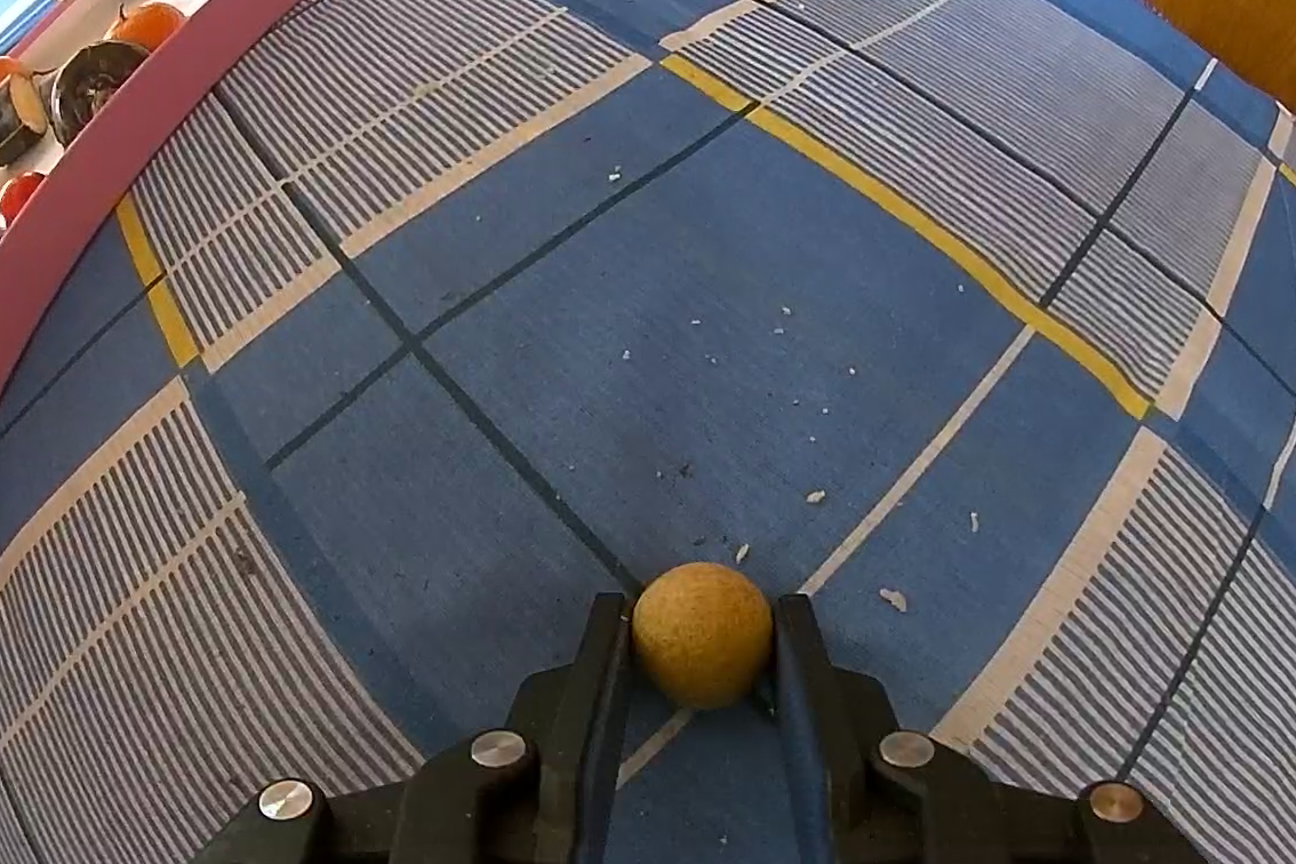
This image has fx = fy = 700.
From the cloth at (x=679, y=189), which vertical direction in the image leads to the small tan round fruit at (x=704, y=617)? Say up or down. down
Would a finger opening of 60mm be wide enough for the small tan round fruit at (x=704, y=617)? yes
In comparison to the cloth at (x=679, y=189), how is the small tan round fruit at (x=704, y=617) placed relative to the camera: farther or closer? closer
